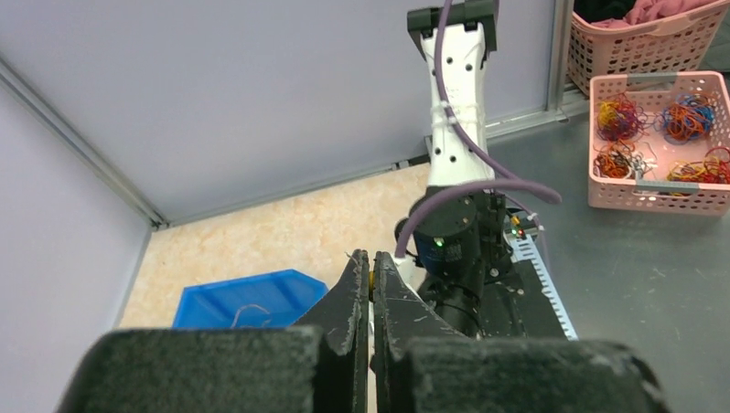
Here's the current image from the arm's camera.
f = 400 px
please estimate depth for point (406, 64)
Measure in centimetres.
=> 79.2 centimetres.
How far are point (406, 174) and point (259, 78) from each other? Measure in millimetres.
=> 367 millimetres.
